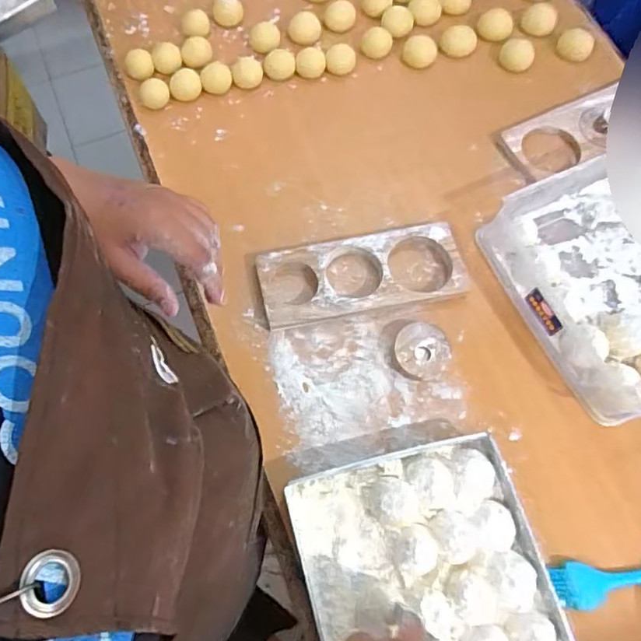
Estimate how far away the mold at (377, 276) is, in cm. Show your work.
Edge pixels: (260, 293), (460, 255)
True size ~ 25.3 cm
Size in pixels = sqrt((460 - 260)**2 + (293 - 255)**2) = 204 px
Focal length ~ 520 px
Distance from the camera = focal length * true size / size in pixels = 520 * 25.3 / 204 = 64.5 cm
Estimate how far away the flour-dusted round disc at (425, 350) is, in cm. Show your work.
Edge pixels: (421, 321), (421, 380)
True size ~ 6.9 cm
Size in pixels = 380 - 321 = 59 px
Distance from the camera = focal length * true size / size in pixels = 520 * 6.9 / 59 = 60.8 cm
